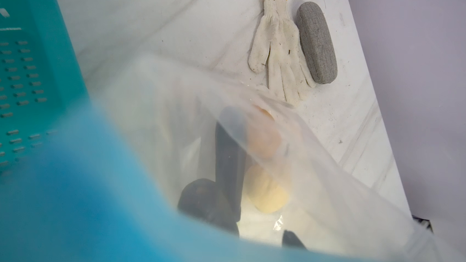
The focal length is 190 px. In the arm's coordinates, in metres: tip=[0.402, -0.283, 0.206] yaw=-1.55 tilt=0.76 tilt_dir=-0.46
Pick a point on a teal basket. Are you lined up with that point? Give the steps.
Teal basket: at (27, 76)
Spot straight below the gripper: (177, 201)
Gap right in the image ≈ -0.171 m
Gap up in the image ≈ 0.135 m
Image right, in the arm's axes = (cos(yaw), sin(yaw)) = (cos(-1.55), sin(-1.55)) = (0.021, -1.000)
Image up, in the arm's axes = (-sin(yaw), cos(yaw)) = (1.000, 0.021)
Move = gap right × image right + gap up × image up = -0.171 × (0.021, -1.000) + 0.135 × (1.000, 0.021) = (0.131, 0.174) m
Goal = tip + move = (0.402, -0.283) + (0.131, 0.174) = (0.533, -0.109) m
Distance to move = √(0.131² + 0.174²) = 0.218 m
Lined up (within 0.02 m)? 0.218 ≥ 0.02, so no
